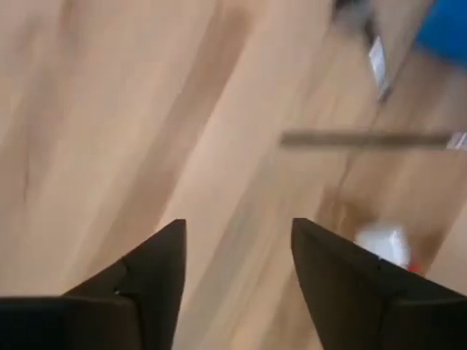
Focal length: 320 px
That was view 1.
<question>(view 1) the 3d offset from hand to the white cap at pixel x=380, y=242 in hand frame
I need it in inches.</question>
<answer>3.7 inches to the right, 2.0 inches down and 3.0 inches forward to reach the white cap at pixel x=380, y=242.</answer>
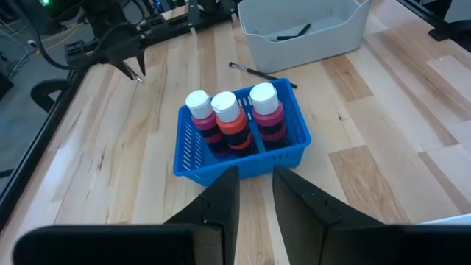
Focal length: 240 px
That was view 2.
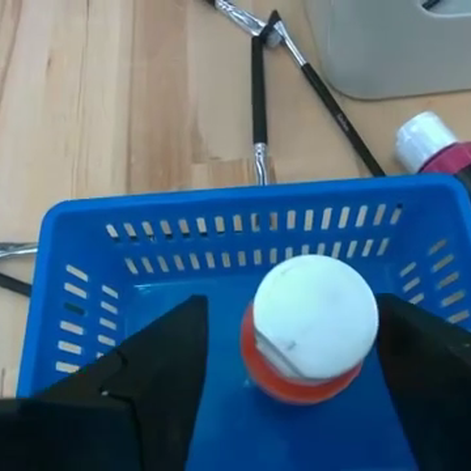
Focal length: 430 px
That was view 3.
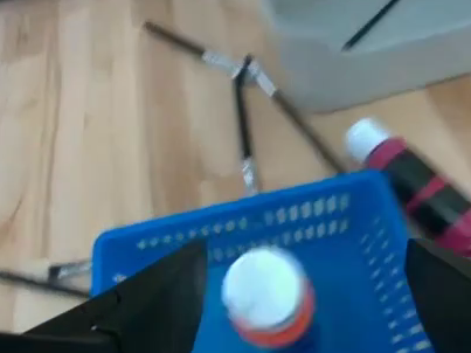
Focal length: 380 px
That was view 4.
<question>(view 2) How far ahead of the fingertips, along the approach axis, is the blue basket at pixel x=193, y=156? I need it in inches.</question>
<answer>7.4 inches from the fingertips.</answer>
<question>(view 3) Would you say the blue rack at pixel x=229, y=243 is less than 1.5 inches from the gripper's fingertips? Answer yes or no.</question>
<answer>no</answer>
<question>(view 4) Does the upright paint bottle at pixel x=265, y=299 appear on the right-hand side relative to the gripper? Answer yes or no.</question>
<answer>no</answer>
